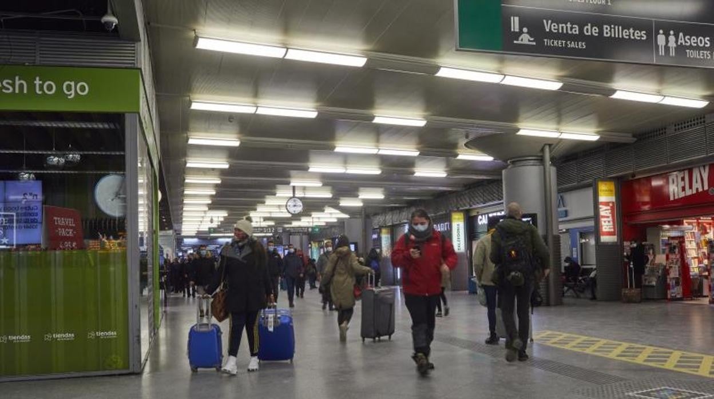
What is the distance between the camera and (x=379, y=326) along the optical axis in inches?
372

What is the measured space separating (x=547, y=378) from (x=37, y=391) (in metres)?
4.69

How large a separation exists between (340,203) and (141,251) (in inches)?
943

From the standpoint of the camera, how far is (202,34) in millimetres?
8484

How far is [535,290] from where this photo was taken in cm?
802

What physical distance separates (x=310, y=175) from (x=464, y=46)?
16.1m

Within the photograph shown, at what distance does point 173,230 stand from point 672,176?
3303cm

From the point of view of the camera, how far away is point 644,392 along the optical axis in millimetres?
5617

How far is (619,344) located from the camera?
28.1ft

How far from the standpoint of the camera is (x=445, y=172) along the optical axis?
842 inches

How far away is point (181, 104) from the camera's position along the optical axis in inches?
478

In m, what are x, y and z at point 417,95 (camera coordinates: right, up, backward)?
(1.06, 1.83, -11.90)

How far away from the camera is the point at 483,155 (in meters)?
18.1

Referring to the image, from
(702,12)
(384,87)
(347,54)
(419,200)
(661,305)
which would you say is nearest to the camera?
(702,12)

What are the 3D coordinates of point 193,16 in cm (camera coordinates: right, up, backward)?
(-194, 218, -803)

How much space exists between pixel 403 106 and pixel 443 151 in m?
4.93

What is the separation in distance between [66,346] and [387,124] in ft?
28.7

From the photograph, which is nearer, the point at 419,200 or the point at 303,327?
the point at 303,327

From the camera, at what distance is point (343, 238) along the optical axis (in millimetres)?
9578

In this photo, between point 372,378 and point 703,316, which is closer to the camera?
point 372,378

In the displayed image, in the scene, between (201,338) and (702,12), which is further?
(201,338)

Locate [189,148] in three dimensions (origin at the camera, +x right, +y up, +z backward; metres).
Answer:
(-4.04, 1.23, -16.27)

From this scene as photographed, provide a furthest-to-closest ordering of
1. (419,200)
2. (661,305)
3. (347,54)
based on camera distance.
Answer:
(419,200)
(661,305)
(347,54)
